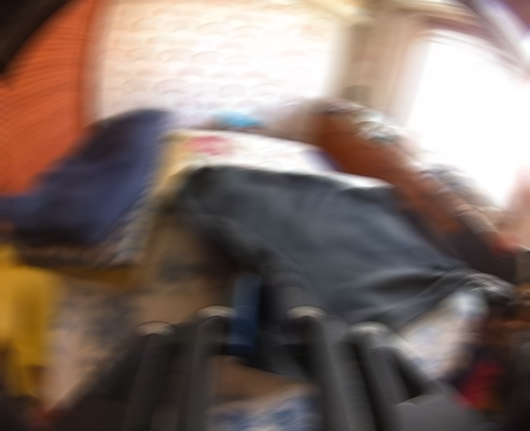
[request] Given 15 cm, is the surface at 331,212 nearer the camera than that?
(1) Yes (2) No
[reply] (2)
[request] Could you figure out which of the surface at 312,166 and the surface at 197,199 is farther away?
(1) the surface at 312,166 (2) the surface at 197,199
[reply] (1)
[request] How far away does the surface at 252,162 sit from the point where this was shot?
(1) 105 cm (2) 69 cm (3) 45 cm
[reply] (1)
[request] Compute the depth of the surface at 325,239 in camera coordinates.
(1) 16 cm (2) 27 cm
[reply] (2)
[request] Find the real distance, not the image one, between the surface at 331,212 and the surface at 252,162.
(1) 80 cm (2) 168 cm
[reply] (1)
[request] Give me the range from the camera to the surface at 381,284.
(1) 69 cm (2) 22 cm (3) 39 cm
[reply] (2)
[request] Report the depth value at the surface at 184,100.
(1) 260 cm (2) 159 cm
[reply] (2)
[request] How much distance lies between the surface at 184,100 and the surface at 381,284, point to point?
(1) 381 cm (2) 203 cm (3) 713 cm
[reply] (2)
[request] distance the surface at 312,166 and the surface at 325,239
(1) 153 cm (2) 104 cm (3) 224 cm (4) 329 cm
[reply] (2)
